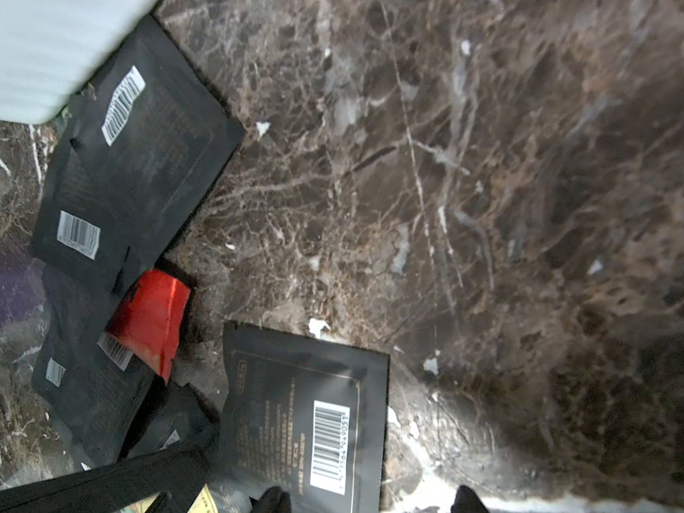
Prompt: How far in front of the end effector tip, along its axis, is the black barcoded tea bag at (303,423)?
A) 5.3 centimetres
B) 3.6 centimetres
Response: A) 5.3 centimetres

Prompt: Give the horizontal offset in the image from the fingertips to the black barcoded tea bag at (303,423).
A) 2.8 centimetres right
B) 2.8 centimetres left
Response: B) 2.8 centimetres left

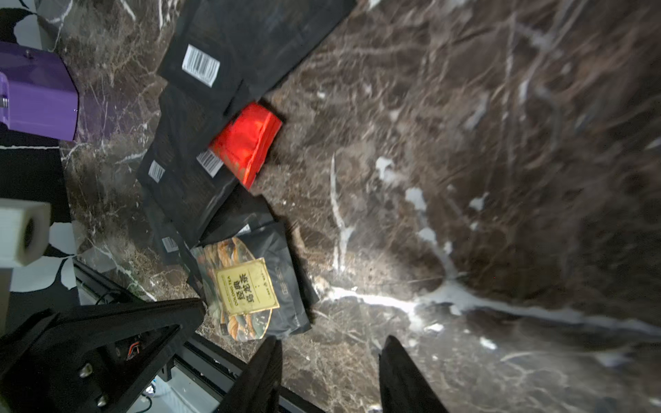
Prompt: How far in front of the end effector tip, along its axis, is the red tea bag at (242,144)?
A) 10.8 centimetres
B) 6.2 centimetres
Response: A) 10.8 centimetres

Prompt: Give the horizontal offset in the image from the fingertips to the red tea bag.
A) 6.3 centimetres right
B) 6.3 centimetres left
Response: B) 6.3 centimetres left

